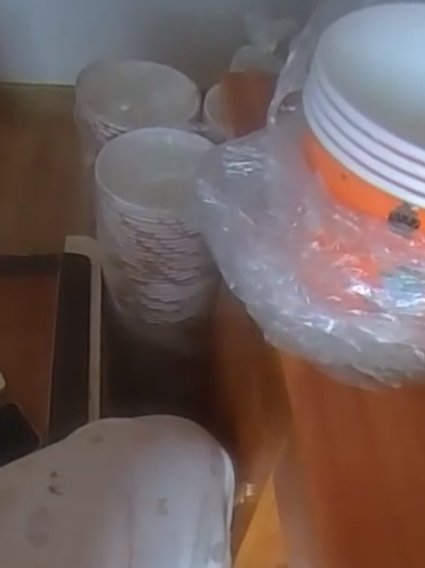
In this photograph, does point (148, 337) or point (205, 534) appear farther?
point (148, 337)

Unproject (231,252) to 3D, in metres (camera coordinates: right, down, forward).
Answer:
(0.011, -0.019, 0.380)

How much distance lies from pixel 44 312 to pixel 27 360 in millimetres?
67

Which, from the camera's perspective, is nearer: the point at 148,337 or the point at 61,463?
the point at 61,463

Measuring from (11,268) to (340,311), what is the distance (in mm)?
624

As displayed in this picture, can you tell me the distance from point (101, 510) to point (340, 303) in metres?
0.28

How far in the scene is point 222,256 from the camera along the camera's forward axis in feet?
1.26

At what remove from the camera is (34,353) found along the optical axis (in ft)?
2.50

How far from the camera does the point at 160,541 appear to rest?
1.789 ft

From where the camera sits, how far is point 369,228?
1.044 ft

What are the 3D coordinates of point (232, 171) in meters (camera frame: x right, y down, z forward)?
(0.012, -0.071, 0.408)

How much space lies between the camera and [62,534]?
0.50 m

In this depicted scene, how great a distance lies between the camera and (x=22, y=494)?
20.84 inches

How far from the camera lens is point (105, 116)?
84.8 cm

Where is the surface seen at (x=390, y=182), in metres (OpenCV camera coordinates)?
(0.082, -0.047, 0.300)

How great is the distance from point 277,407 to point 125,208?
40.0 cm

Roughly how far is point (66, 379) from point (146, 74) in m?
0.45

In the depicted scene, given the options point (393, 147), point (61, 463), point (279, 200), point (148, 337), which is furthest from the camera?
point (148, 337)

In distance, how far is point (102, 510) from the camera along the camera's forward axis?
0.51 m

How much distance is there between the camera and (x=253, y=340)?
0.91 m

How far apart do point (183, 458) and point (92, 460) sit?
0.09 meters

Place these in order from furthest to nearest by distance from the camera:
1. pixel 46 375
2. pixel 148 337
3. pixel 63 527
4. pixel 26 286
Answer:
pixel 148 337
pixel 26 286
pixel 46 375
pixel 63 527

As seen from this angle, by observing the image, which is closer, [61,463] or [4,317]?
[61,463]
